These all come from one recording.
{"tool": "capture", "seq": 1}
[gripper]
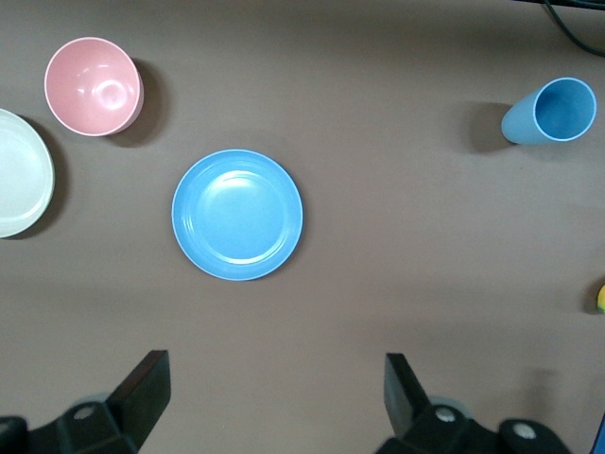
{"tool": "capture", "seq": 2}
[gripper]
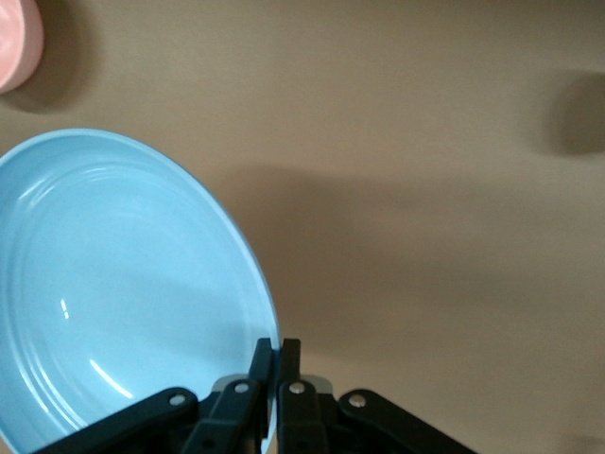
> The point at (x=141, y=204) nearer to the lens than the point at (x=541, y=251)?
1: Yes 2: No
1
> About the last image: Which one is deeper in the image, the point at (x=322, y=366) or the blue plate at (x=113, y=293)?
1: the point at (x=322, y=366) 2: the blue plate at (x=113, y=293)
1
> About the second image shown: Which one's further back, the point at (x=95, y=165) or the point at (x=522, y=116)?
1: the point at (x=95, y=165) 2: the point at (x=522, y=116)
2
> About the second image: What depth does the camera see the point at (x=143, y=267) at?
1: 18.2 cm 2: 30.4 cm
1
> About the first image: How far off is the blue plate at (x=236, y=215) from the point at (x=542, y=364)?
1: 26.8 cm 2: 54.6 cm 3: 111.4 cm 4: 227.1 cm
2
